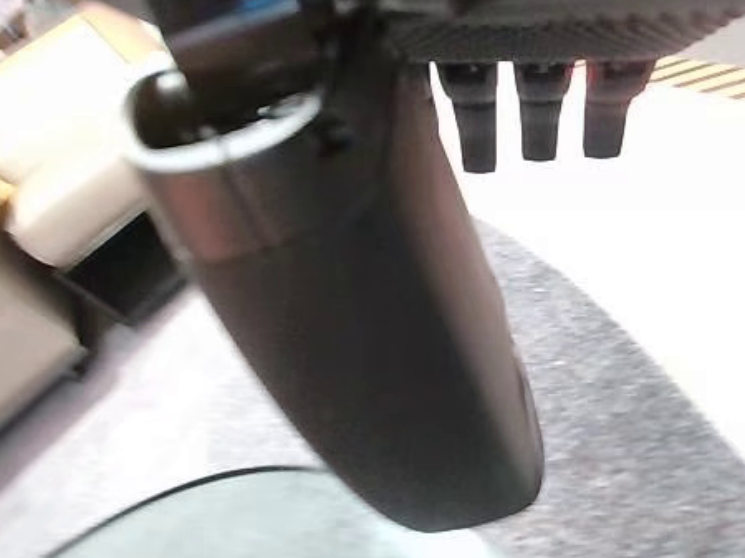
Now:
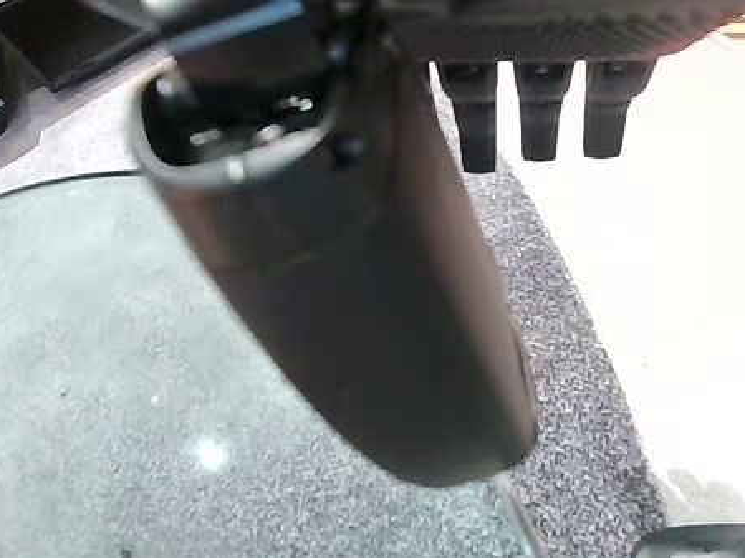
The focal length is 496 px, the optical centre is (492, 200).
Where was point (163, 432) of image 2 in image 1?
out of view
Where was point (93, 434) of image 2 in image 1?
out of view
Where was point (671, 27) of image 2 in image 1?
on the gripper
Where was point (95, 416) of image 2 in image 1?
out of view
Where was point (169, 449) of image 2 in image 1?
out of view
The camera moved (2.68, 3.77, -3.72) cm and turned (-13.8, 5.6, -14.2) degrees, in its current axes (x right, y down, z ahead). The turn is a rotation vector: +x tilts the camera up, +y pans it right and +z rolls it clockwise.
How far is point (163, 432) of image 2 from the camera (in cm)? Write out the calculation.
In image 1: out of view, so can't triangulate
Depth by eye: about 55.1 cm
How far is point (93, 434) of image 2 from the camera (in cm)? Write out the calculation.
In image 1: out of view, so can't triangulate
Depth by eye: about 56.1 cm
